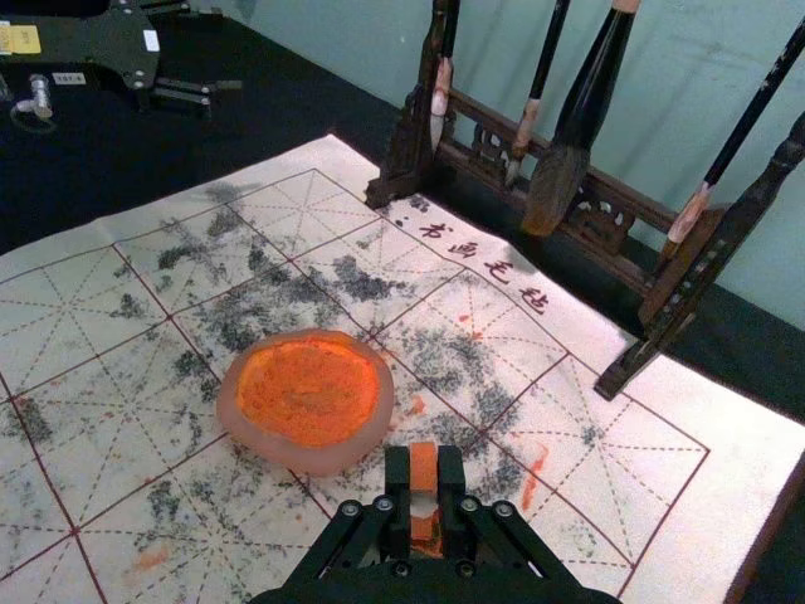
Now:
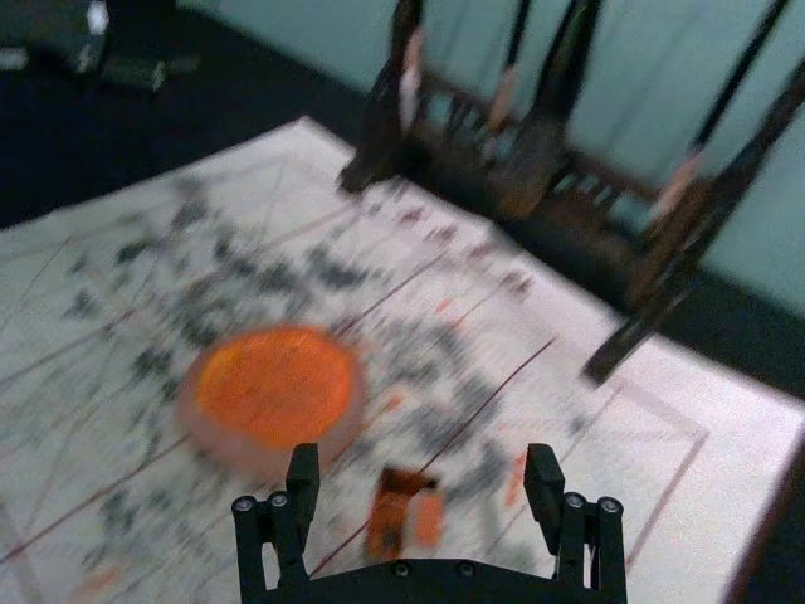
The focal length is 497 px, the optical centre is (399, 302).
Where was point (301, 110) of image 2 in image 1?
[330, 122]
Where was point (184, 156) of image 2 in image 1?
[219, 167]
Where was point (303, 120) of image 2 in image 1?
[332, 133]
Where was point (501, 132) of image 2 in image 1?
[524, 156]
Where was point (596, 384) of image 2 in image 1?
[609, 397]
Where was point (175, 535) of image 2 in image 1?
[216, 523]
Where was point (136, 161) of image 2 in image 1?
[174, 171]
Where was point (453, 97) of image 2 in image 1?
[478, 120]
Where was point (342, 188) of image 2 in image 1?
[369, 201]
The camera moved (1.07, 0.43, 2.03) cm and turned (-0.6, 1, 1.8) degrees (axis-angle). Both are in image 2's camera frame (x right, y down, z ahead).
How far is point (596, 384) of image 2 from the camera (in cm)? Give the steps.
Match in image 1: (609, 397)
Lens distortion: small
Corrected for the turn = (609, 397) rotated by (0.6, -1, -1.8) degrees = (601, 385)
Parallax in x = 601 - 596 = 5 px, too small to triangulate
Depth by eye ≈ 30.5 cm
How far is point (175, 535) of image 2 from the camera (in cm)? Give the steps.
Match in image 1: (216, 523)
Lens distortion: small
Corrected for the turn = (216, 523) rotated by (0.6, -1, -1.8) degrees = (214, 524)
Parallax in x = 214 - 175 = 39 px
Pixels from centre = 214 - 399 = -185 px
Depth = (focal length · move right - pixels from centre · move ahead) / parallax = (497 · 1.07 - (-185) · 2.03) / 39 = (531.79 - (-375.55)) / 39 = 907.34 / 39 = 23.3 cm
